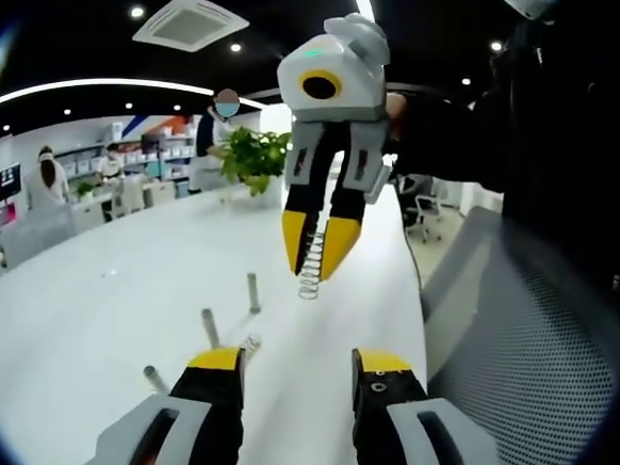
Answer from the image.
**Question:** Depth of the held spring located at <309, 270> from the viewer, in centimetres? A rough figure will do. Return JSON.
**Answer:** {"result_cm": 17}

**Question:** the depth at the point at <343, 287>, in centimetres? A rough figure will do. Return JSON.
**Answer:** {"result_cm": 35}

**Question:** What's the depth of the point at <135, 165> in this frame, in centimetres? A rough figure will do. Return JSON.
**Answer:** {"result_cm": 337}

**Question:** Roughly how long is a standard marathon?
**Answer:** About 42 kilometres

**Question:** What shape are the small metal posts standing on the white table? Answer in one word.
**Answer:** Cylindrical

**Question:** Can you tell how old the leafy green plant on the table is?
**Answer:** No, I can't tell the plant's age from this photo.

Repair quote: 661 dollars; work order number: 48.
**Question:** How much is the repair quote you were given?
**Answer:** The repair quote is 661 dollars.

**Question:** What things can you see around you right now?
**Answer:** I can see a white table, grippers with yellow tips, metal springs, small metal posts, a green plant, chairs, shelves and some people in the background.

